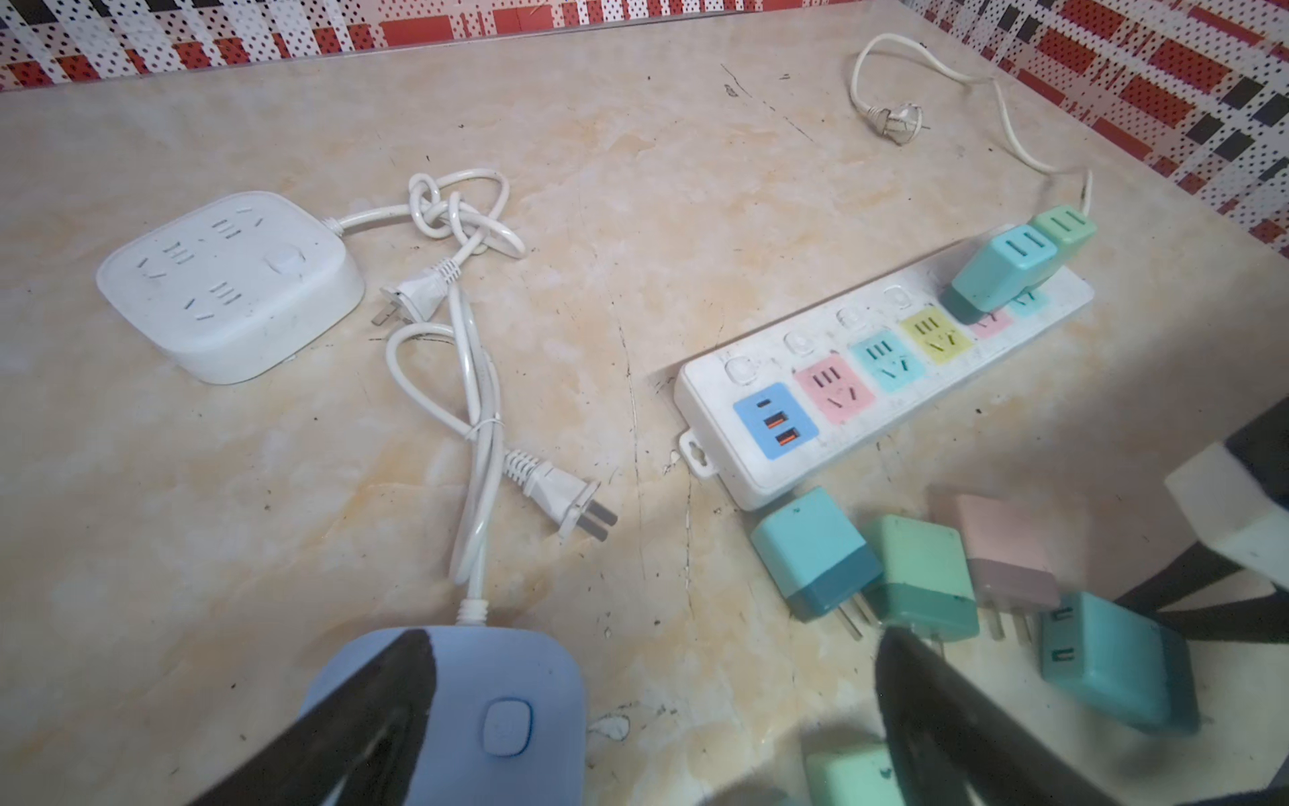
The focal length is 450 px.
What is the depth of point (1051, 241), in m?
0.26
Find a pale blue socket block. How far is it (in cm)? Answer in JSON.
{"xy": [488, 713], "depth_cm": 15.6}
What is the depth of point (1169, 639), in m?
0.20
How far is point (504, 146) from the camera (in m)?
0.37
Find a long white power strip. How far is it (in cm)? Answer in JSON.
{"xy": [871, 397], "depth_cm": 24.6}
